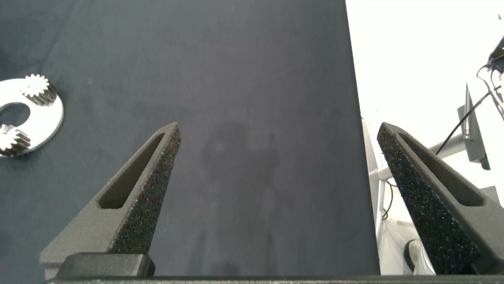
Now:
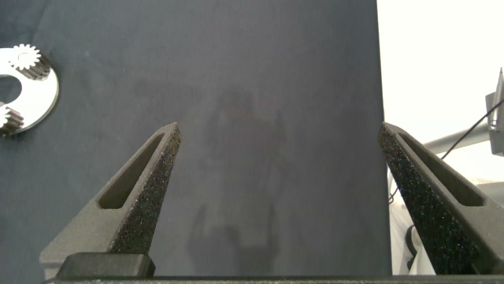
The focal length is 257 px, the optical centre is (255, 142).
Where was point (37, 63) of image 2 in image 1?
[45, 91]
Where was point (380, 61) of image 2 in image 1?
[356, 80]
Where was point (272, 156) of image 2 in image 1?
[261, 168]
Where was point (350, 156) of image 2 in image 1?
[333, 166]
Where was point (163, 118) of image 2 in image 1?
hidden
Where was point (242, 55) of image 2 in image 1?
[231, 79]
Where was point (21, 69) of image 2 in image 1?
[31, 96]
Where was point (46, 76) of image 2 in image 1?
[52, 102]
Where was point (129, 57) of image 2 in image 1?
[128, 83]
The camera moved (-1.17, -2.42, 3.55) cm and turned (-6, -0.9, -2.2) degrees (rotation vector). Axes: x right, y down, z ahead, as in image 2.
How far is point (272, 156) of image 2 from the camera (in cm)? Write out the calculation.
Match in image 1: (261, 168)
Lens distortion: small
Without the rotation = (261, 168) rotated by (6, 0.9, 2.2) degrees = (265, 141)
Disparity in y = 141 - 156 = -15 px
Pixels from centre = 141 - 142 = -1 px
Depth = (focal length * move down - pixels from centre * move ahead) / disparity = (257 * (-2.42) - (-1) * 3.55) / (-15) = (-621.94 - (-3.55)) / (-15) = -618.39 / (-15) = 41.2 cm
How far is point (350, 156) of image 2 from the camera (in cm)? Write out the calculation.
Match in image 1: (333, 166)
Lens distortion: small
Without the rotation = (333, 166) rotated by (6, 0.9, 2.2) degrees = (337, 142)
Disparity in y = 142 - 156 = -14 px
Pixels from centre = 142 - 142 = 0 px
Depth = (focal length * move down - pixels from centre * move ahead) / disparity = (257 * (-2.42) - 0 * 3.55) / (-14) = (-621.94 - 0) / (-14) = -621.94 / (-14) = 44.4 cm
